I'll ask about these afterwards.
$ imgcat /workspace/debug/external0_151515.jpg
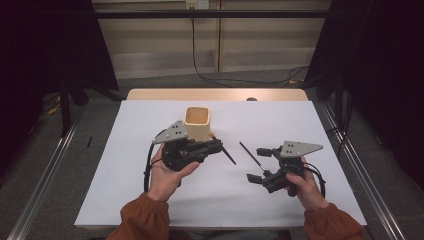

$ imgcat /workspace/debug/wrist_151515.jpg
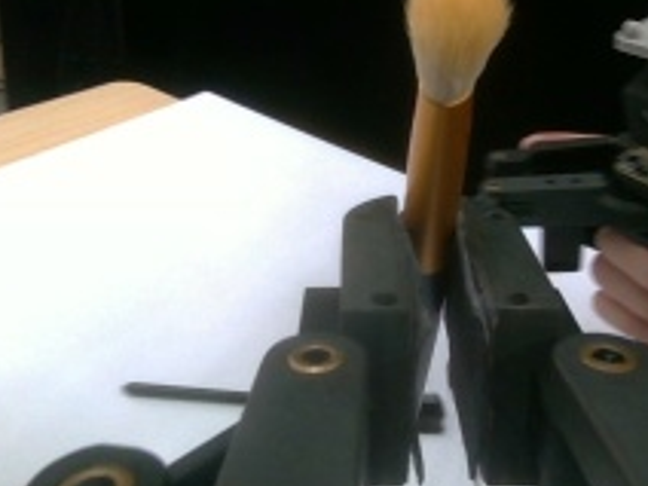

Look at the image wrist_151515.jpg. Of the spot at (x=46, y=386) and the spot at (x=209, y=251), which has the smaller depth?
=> the spot at (x=46, y=386)
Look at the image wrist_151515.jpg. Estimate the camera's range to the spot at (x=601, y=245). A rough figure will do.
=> 28 cm
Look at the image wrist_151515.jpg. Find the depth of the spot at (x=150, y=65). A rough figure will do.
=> 142 cm
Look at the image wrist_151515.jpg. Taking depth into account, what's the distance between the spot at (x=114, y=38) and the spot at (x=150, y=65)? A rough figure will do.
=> 10 cm
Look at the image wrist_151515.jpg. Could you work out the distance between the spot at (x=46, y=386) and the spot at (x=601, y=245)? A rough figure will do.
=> 26 cm
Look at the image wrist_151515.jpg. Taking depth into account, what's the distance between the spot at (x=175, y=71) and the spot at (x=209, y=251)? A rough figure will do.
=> 106 cm
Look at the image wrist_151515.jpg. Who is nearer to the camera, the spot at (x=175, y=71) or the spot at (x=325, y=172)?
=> the spot at (x=325, y=172)
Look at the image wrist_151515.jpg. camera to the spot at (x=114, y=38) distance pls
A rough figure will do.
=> 143 cm
